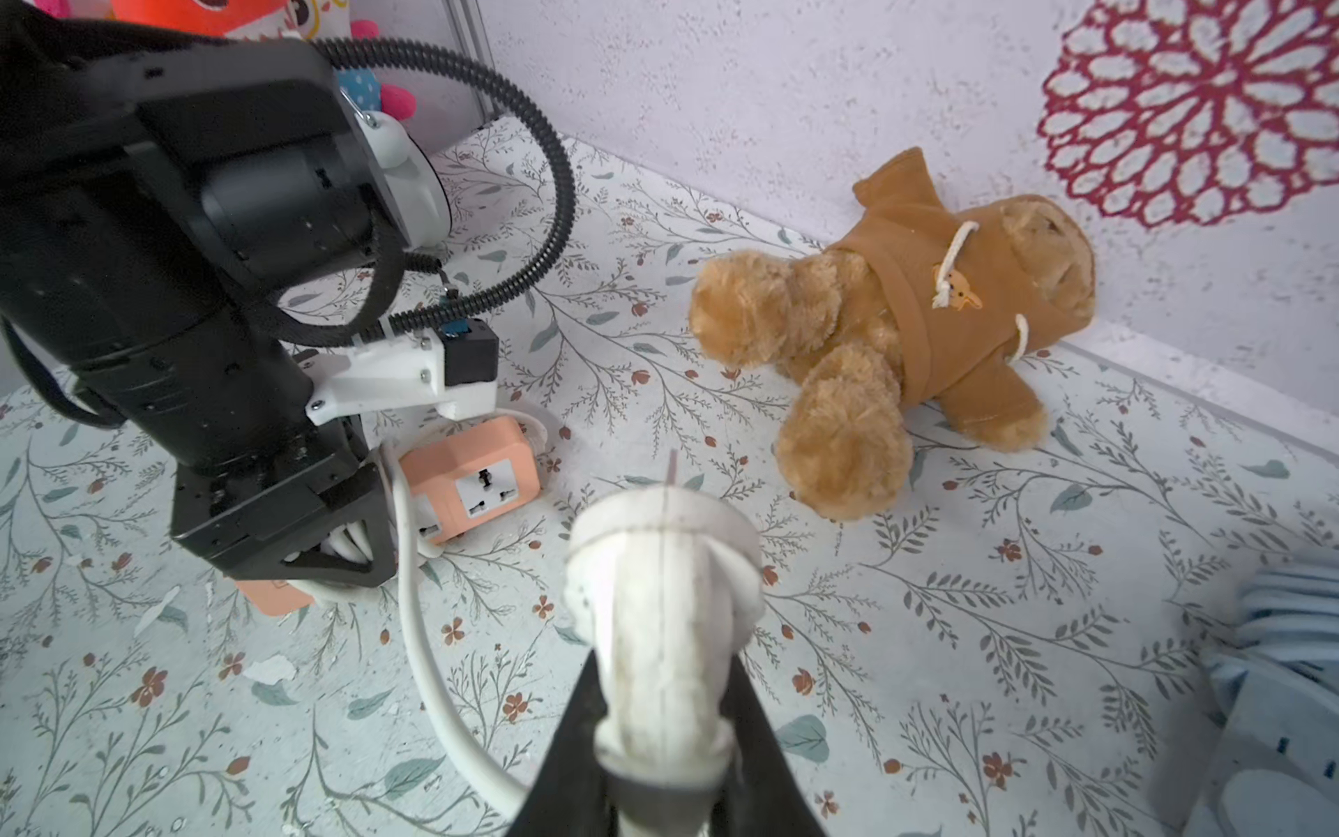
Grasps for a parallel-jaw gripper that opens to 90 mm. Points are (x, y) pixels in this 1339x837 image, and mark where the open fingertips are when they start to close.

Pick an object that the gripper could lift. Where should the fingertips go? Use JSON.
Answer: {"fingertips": [[778, 395], [925, 458]]}

